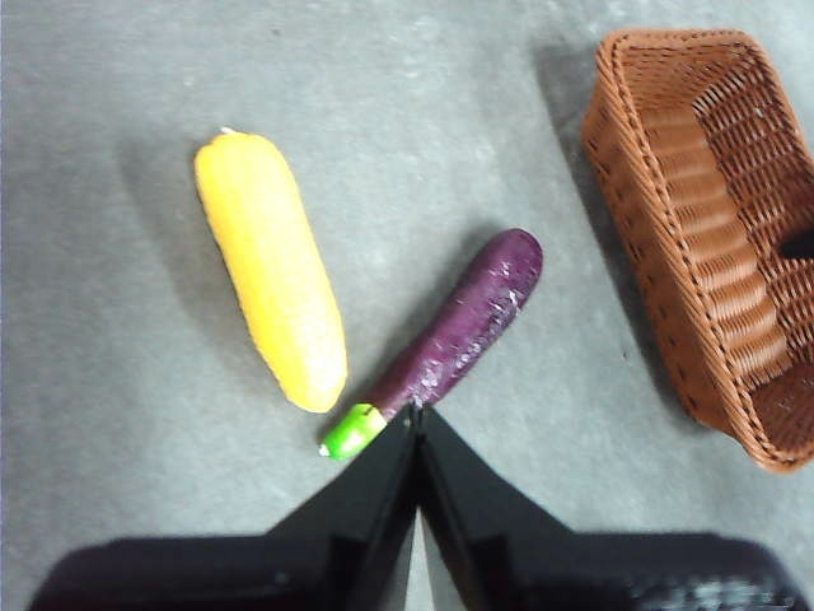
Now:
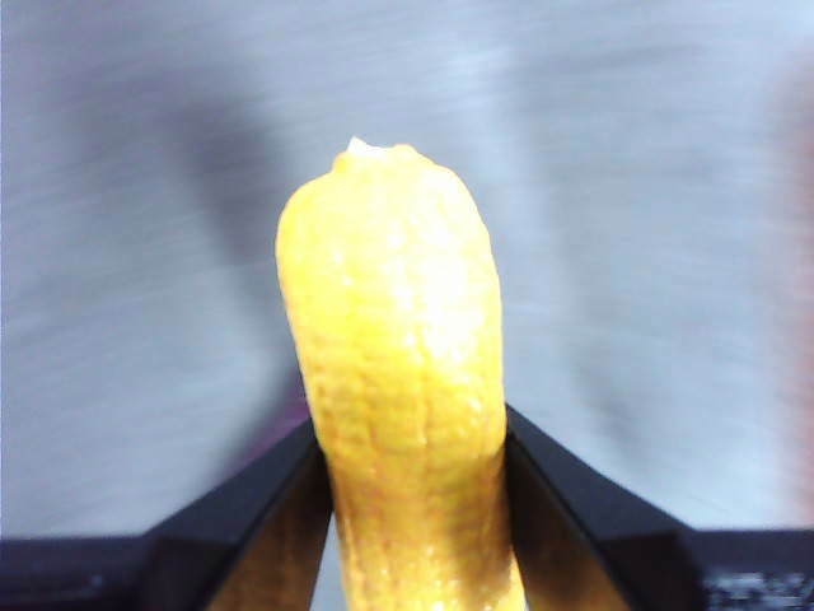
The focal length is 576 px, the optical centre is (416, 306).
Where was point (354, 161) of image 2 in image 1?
moved
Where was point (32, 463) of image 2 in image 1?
[200, 303]
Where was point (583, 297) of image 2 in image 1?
hidden
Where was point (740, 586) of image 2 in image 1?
on the gripper
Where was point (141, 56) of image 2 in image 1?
out of view
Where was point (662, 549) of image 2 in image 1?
on the gripper
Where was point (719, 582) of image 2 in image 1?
on the gripper
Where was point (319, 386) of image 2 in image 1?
moved
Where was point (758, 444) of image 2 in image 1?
out of view
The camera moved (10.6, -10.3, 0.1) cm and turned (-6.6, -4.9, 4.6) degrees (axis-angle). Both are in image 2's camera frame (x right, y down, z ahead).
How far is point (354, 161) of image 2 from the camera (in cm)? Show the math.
Same point in image 1: it moved, so can't triangulate
Depth ≈ 10.8 cm
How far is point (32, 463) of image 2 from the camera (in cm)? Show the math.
Same point in image 1: (200, 303)
Lens distortion: small
With the camera's turn undone = (200, 303) rotated by (6.6, 4.9, -4.6) degrees = (251, 252)
Parallax in x = 251 − 32 = 219 px
Pixels from centre = 251 − 416 = -165 px
Depth = (focal length × move right − pixels from centre × move ahead) / parallax = (576 × 10.6 − (-165) × 0.1) / 219 = (6105.6 − (-16.5)) / 219 = 6122.1 / 219 = 28.0 cm
